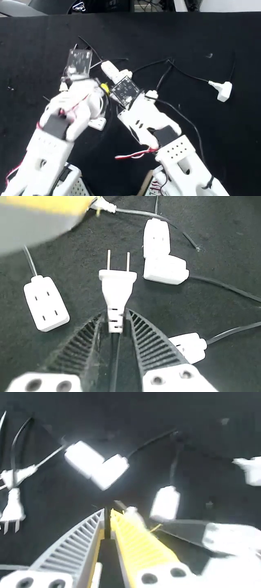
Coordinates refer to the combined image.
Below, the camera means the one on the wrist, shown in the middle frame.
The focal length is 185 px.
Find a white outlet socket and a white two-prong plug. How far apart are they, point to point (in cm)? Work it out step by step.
White outlet socket: at (45, 304), depth ≈ 18.4 cm
White two-prong plug: at (117, 281), depth ≈ 12.9 cm
Difference across the image ≈ 7.7 cm
Depth difference = 18.4 − 12.9 = 5.5 cm
Distance = √(difference across the image² + depth difference²) = √(7.7² + 5.5²) = 9.5 cm
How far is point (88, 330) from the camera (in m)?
0.11
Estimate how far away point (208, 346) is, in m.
0.22
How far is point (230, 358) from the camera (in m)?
0.22
